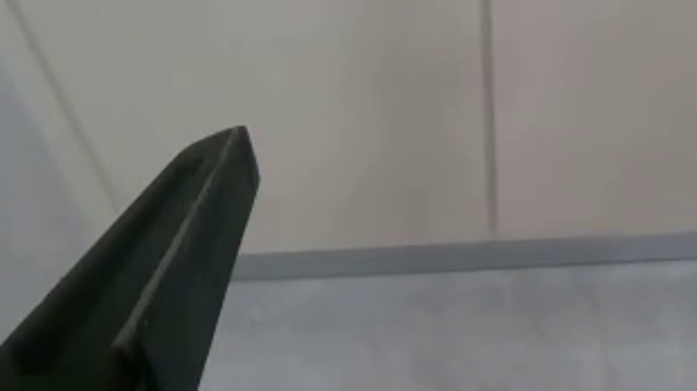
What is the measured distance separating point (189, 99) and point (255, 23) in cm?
10.9

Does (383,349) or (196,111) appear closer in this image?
(196,111)

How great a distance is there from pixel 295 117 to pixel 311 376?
1.027 ft

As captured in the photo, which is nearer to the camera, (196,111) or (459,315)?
(196,111)

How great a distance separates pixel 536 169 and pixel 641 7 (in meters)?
0.204

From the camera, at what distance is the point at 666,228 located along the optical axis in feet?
2.549

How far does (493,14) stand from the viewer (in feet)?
2.009

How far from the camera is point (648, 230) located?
782 millimetres

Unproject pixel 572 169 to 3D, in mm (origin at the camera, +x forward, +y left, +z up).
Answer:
(730, -232, 27)

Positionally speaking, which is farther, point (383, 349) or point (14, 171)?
point (383, 349)

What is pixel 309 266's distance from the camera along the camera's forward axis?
948 mm

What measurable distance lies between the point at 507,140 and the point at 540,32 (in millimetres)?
126

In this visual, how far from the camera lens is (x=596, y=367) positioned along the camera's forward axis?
31.13 inches

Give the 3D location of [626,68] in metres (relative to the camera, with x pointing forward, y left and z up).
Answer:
(0.637, -0.255, 0.117)

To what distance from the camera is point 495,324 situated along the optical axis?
2.817ft

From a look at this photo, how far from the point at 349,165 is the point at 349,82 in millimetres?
102

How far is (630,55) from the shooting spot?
62.7 centimetres

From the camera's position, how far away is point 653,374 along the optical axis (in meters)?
0.772

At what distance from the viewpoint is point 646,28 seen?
0.607 meters

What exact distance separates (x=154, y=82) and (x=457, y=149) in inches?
11.38

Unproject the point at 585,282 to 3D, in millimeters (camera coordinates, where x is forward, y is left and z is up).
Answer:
(883, -298, -109)
